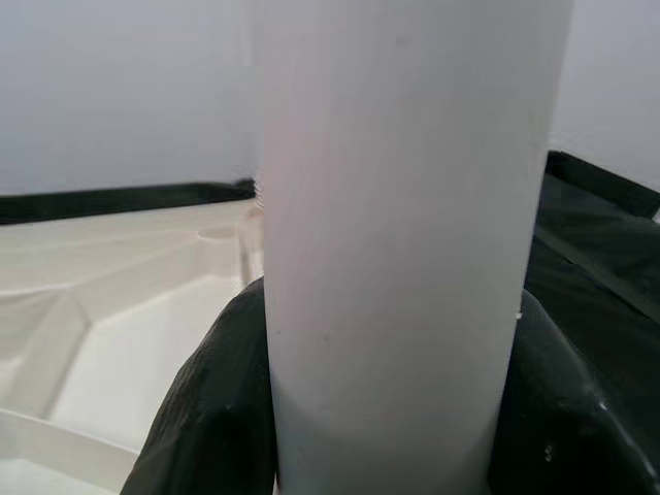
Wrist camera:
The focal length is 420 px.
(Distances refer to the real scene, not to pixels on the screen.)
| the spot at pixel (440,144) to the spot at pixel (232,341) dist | 4.1 cm |
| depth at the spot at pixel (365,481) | 5.9 cm |
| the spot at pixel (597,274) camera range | 36.1 cm |
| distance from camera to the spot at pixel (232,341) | 6.2 cm |
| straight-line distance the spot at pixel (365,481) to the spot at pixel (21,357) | 28.0 cm |
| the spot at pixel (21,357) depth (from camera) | 25.6 cm |
